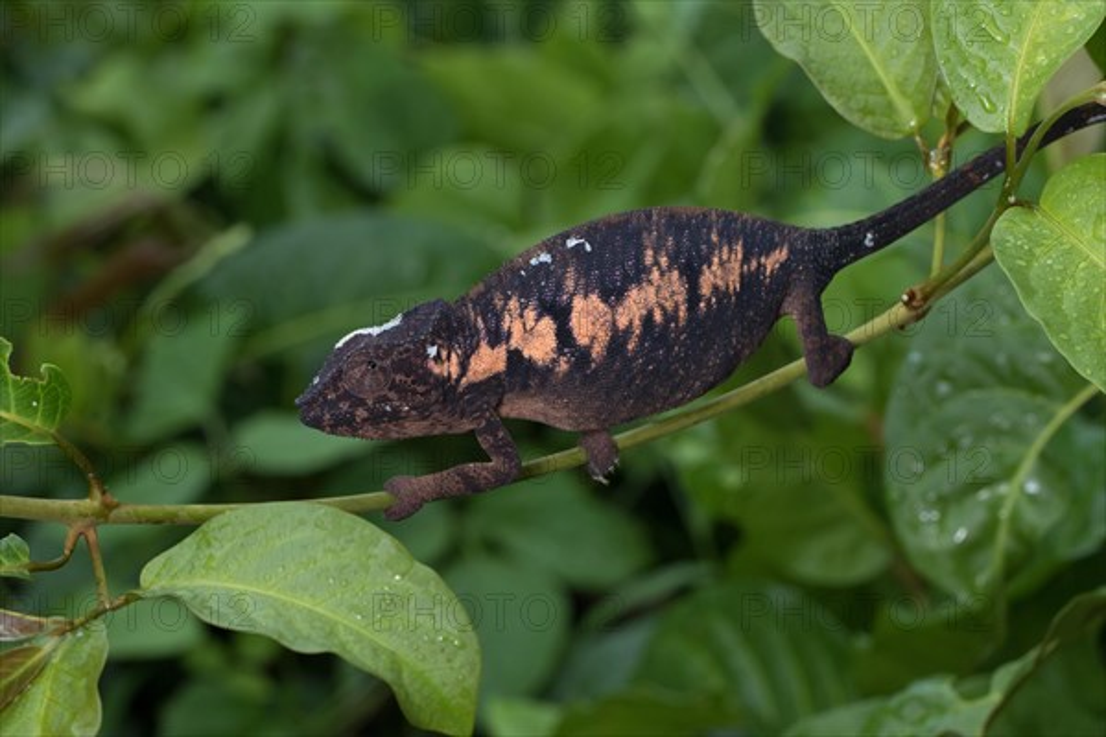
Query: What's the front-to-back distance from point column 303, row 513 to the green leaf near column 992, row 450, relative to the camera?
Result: 0.120 metres
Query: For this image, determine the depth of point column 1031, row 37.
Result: 0.368 metres
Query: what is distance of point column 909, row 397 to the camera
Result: 0.486 metres
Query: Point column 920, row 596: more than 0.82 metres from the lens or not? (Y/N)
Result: N
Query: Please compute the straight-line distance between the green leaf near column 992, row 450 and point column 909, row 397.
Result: 0.021 metres
